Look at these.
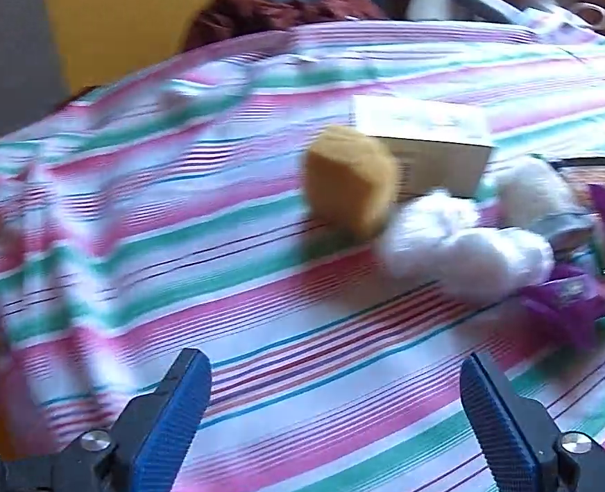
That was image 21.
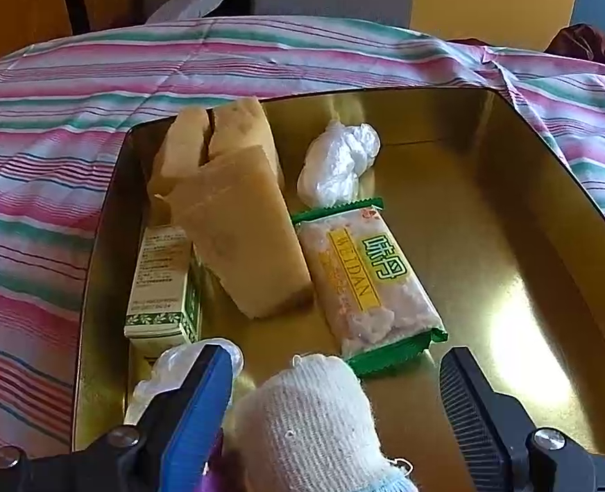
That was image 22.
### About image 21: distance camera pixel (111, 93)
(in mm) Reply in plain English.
I'd estimate 448 millimetres.

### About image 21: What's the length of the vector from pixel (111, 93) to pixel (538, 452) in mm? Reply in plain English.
Just about 519 millimetres.

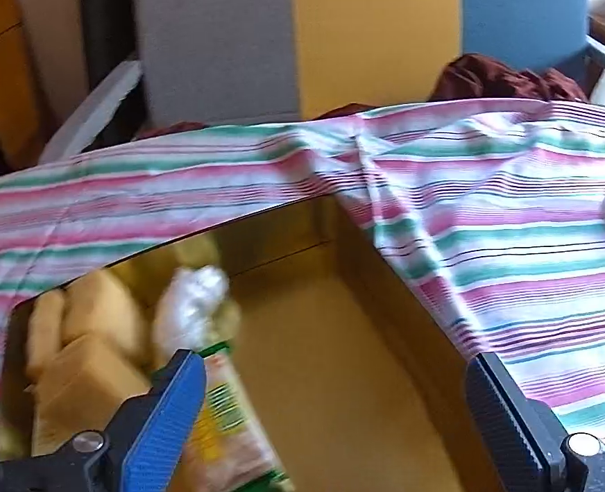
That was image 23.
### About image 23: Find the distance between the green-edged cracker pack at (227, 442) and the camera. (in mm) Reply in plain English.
The green-edged cracker pack at (227, 442) sits about 220 millimetres away.

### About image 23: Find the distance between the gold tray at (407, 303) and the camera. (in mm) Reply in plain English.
About 254 millimetres from the camera.

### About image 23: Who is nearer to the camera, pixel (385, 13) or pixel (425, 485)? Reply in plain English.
Pixel (425, 485), by the look of it.

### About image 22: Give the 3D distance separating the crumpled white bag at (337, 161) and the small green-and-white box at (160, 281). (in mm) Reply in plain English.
That's roughly 131 millimetres.

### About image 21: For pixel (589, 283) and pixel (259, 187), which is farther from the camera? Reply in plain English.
Pixel (259, 187) is the more distant one.

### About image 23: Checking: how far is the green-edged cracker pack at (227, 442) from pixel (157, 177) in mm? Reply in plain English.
Roughly 336 millimetres.

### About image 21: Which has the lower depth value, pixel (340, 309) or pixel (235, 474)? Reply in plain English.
pixel (235, 474)

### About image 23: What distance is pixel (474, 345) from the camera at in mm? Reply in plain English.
Its depth is about 263 millimetres.

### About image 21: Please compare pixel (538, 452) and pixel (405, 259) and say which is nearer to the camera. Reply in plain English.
Pretty sure it's pixel (538, 452).

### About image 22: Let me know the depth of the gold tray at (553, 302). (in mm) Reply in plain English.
Estimated at 229 millimetres.

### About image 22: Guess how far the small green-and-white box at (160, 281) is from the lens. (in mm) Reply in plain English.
211 millimetres from the camera.

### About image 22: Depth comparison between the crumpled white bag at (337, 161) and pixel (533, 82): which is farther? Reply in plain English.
My answer is pixel (533, 82).

